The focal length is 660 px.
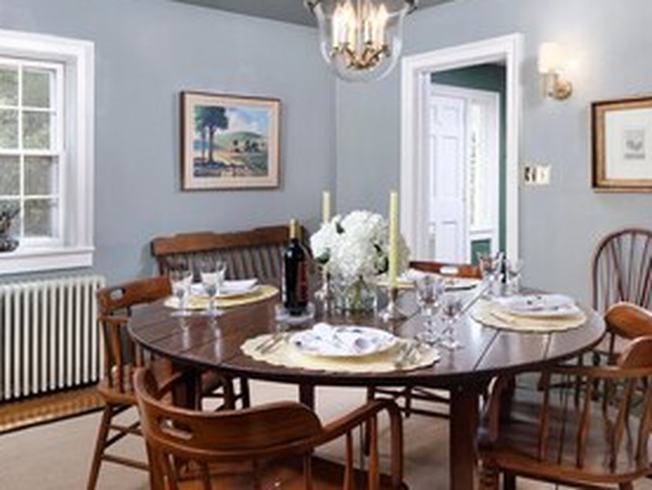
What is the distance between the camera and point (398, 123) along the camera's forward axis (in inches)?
194

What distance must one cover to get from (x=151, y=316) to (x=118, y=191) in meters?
2.16

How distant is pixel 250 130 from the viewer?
489cm

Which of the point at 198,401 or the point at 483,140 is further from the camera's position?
the point at 483,140

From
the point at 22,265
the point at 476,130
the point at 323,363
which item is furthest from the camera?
the point at 476,130

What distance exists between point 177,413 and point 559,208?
3178mm

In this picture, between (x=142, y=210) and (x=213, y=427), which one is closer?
(x=213, y=427)

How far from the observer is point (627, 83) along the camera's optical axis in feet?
11.7

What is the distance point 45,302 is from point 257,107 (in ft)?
6.72

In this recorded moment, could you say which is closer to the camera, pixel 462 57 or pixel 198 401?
pixel 198 401

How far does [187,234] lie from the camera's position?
181 inches

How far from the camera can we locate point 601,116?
3679mm

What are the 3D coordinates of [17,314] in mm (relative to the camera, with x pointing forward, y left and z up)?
(3781, 1763, -379)

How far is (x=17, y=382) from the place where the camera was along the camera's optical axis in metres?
3.82

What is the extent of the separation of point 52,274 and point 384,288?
225cm

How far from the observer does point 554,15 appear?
12.7ft

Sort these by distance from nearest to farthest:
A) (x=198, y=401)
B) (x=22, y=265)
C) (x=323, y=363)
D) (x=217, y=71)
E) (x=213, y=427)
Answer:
(x=213, y=427), (x=323, y=363), (x=198, y=401), (x=22, y=265), (x=217, y=71)

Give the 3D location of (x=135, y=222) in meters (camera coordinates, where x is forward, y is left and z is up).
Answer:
(4.40, 1.28, 0.17)

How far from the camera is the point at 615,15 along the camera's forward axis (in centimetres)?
357

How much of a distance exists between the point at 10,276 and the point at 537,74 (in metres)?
3.43

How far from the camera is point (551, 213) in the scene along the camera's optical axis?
4.02 meters

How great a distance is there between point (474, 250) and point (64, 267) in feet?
12.8

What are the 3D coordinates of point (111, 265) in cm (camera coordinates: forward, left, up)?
(431, 140, -11)
